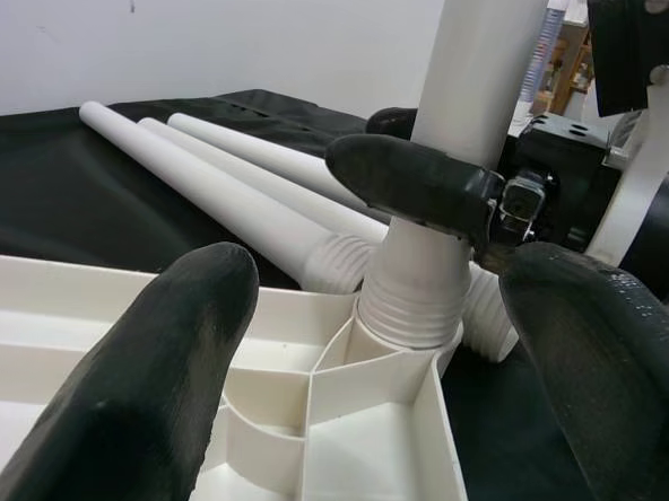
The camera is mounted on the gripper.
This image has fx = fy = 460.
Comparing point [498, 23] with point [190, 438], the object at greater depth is point [498, 23].
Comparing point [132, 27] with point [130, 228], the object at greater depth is point [132, 27].
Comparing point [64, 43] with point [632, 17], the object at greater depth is point [64, 43].
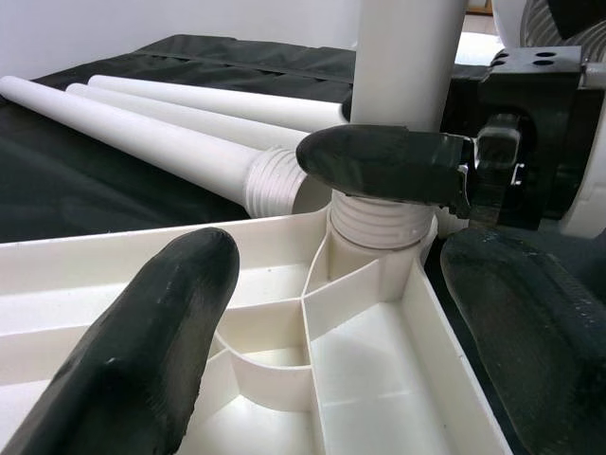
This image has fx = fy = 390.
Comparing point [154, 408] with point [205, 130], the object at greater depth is point [205, 130].
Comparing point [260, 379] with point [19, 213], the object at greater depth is point [19, 213].
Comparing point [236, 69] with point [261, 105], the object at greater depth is point [236, 69].
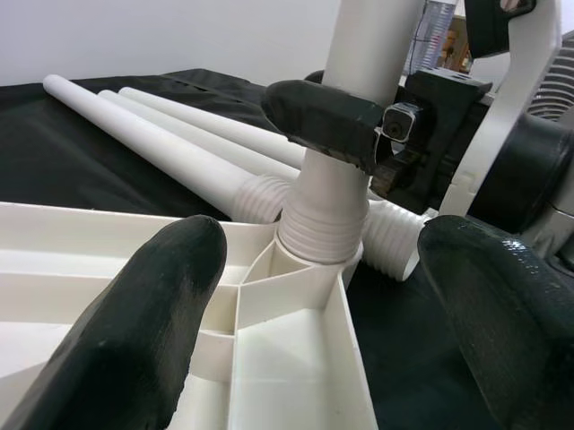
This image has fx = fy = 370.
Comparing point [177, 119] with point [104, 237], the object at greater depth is point [177, 119].
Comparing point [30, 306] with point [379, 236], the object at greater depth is point [379, 236].
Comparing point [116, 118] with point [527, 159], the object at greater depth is point [116, 118].
